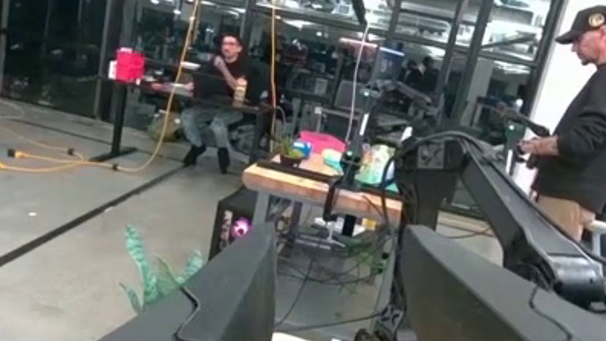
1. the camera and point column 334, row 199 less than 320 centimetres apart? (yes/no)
yes
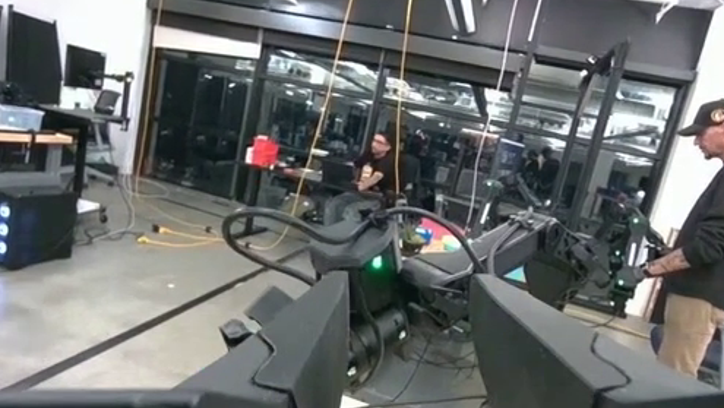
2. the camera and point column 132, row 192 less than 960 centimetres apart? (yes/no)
yes
